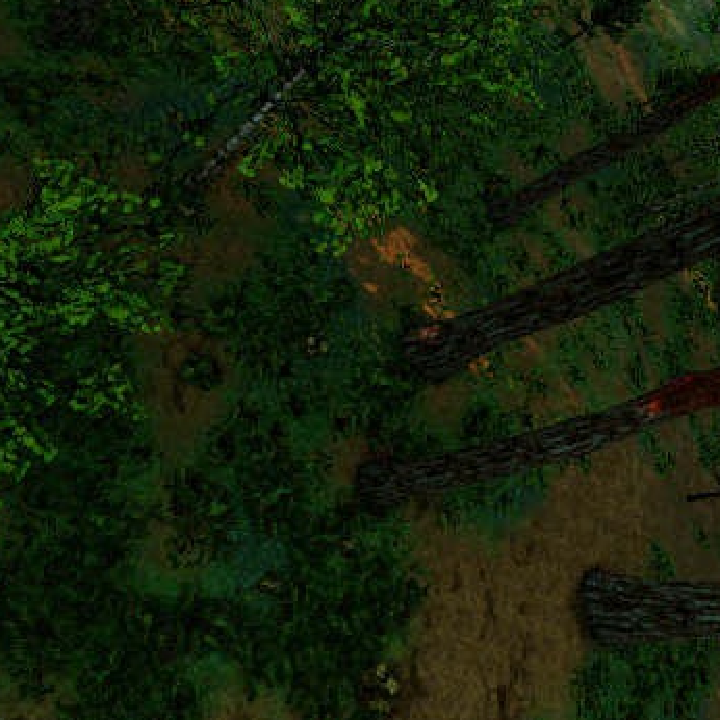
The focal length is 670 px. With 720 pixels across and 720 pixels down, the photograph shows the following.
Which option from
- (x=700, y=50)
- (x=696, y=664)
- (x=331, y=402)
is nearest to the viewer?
(x=331, y=402)

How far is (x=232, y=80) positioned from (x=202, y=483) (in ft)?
32.2

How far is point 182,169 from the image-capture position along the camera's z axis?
13543 mm

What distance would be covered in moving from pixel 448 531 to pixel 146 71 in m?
11.9

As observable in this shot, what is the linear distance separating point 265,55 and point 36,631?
29.1ft

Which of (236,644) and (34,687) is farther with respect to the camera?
(236,644)

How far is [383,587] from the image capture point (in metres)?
13.3

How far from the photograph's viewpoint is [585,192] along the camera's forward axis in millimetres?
21959

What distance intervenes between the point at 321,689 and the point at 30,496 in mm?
5563

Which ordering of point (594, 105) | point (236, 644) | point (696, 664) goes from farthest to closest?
point (594, 105) → point (696, 664) → point (236, 644)

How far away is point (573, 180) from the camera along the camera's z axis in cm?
1666

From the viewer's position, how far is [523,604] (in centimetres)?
1510

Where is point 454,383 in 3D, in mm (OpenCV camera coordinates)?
(2122, 410, 15468)

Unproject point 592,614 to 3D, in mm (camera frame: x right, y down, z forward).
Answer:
(5111, 5448, 16066)

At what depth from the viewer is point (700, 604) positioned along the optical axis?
14509 mm

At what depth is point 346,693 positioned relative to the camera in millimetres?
11898

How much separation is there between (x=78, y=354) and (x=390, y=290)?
7.09 metres

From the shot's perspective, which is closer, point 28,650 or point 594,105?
point 28,650

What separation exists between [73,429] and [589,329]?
46.5 ft

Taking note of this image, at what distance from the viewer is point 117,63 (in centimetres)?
1357

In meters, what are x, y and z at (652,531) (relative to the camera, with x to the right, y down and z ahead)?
(7.77, 4.36, 19.01)

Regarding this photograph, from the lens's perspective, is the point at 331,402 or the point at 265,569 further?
the point at 331,402

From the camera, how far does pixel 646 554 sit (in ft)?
60.4
